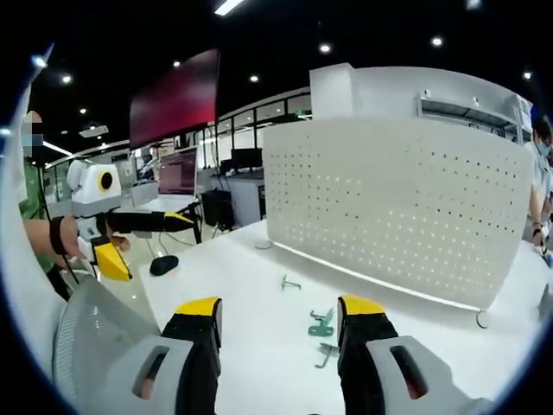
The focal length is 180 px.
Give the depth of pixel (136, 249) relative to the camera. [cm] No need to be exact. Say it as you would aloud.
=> Two hundred three centimetres
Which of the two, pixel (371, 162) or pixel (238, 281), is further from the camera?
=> Pixel (238, 281)
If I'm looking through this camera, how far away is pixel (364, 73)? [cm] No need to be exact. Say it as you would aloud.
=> Two hundred one centimetres
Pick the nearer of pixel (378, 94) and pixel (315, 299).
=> Pixel (315, 299)
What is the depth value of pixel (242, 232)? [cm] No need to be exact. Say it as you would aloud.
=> Seventy-one centimetres
